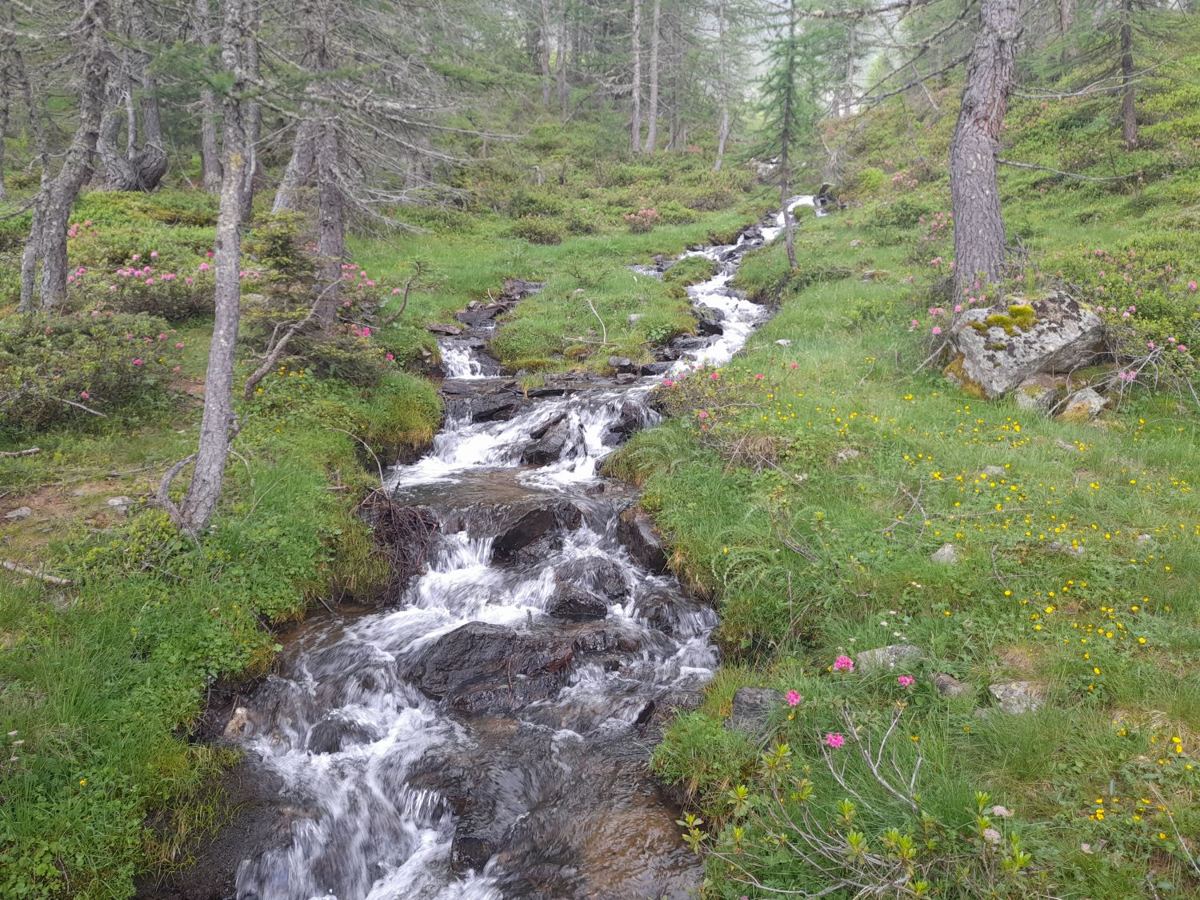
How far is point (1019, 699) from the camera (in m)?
4.141
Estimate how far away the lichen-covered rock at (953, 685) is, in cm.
438.7
